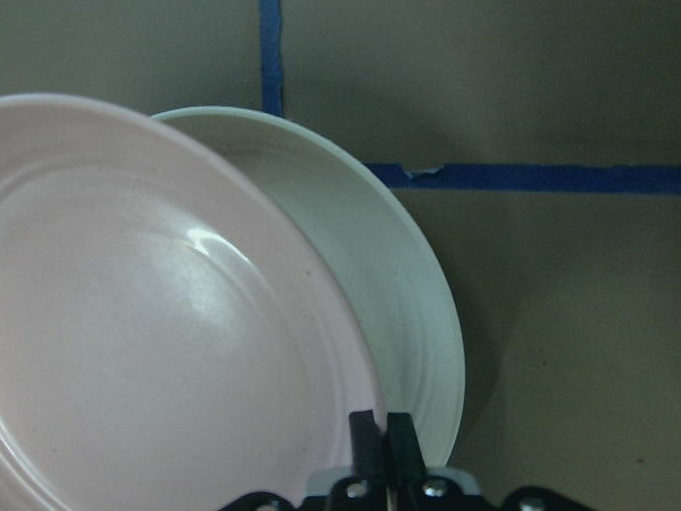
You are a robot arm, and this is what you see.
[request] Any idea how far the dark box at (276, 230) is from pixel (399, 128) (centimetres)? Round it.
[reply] no dark box in this image
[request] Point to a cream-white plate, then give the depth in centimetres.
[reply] (406, 288), 20 centimeters
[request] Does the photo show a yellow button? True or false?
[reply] false
